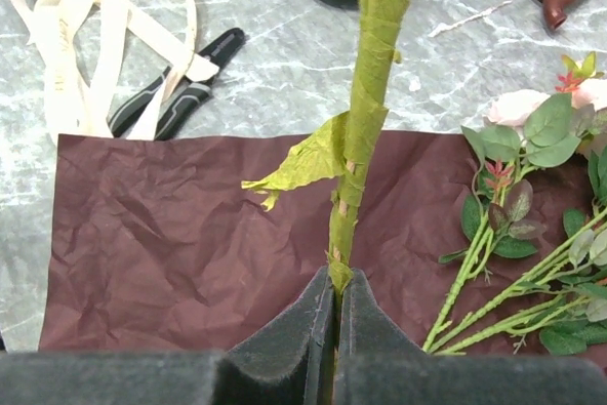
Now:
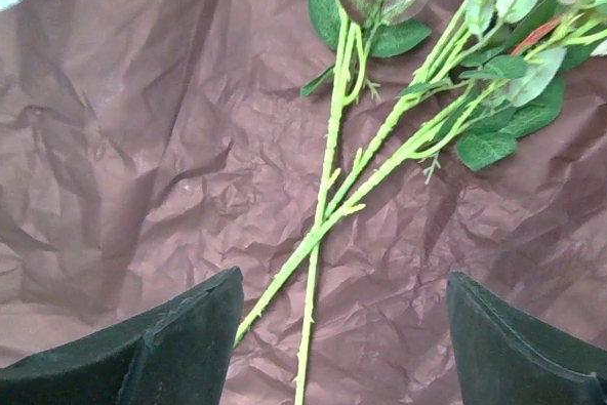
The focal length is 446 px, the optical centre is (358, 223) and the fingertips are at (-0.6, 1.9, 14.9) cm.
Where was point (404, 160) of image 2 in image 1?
[500, 331]
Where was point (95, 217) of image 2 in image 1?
[253, 290]
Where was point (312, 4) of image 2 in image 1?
[465, 207]
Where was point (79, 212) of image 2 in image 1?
[244, 282]
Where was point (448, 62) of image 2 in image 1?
[549, 275]
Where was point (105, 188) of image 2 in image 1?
[272, 271]
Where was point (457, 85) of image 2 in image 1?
[551, 292]
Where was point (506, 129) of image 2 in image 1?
[577, 334]
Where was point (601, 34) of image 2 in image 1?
out of view
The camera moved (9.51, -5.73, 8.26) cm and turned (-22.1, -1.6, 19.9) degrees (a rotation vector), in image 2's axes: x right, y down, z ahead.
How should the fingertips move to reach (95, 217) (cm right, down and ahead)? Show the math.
Match in image 1: (253, 290)
Lens distortion: small
Corrected for the turn = (253, 290) rotated by (22.1, 1.6, -19.9) degrees = (265, 149)
Shift in x = 265 − 95 = 170 px
Pixels from centre = 265 − 358 = -93 px
Depth = (focal length × move right − pixels from centre × move ahead) / shift = (446 × 9.51 − (-93) × 8.26) / 170 = (4241.46 − (-768.18)) / 170 = 5009.64 / 170 = 29.5 cm
Right of the camera ≈ -17.6 cm
Down from the camera ≈ -0.4 cm
From the fingertips = (right, down, depth) − fingertips = (-17.6, -0.4, 29.5) − (-0.6, 1.9, 14.9) = (-17.0, -2.3, 14.6) cm
Between the fingers? no
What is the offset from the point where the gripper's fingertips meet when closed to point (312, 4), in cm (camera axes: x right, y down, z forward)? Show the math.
Match in image 1: (465, 207)
Lens distortion: small
Corrected for the turn = (465, 207) rotated by (22.1, 1.6, -19.9) degrees = (445, -18)
Shift in x = 445 − 312 = 133 px
Pixels from centre = 445 − 358 = 87 px
Depth = (focal length × move right − pixels from centre × move ahead) / shift = (446 × 9.51 − 87 × 8.26) / 133 = (4241.46 − 718.62) / 133 = 3522.84 / 133 = 26.5 cm
Right of the camera = (x − centre x) × depth / focal length = (312 − 358) × 26.5 / 446 = -2.7 cm
Down from the camera = (y − centre y) × depth / focal length = (4 − 223) × 26.5 / 446 = -13.0 cm
From the fingertips = (right, down, depth) − fingertips = (-2.7, -13.0, 26.5) − (-0.6, 1.9, 14.9) = (-2.1, -14.9, 11.6) cm
Between the fingers? no
